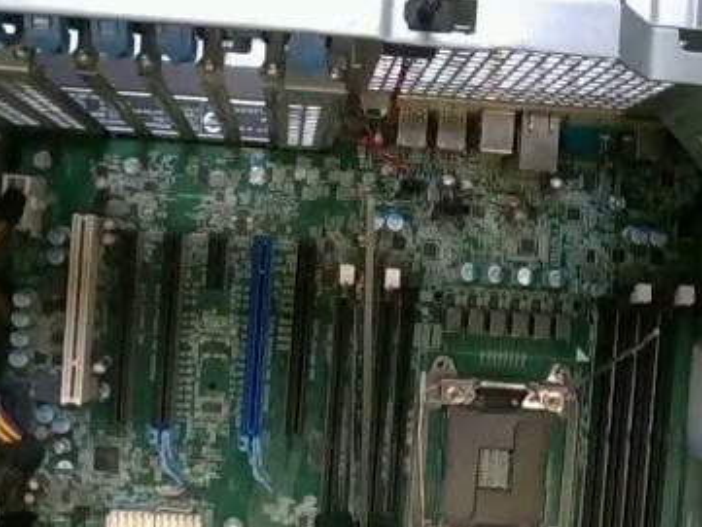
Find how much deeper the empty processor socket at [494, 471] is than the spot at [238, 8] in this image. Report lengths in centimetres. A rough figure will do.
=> 15 cm
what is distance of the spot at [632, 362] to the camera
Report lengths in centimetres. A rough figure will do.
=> 37 cm
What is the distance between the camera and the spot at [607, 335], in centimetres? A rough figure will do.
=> 37 cm
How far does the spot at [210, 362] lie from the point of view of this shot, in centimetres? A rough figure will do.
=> 35 cm
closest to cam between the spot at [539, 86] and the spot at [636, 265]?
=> the spot at [539, 86]
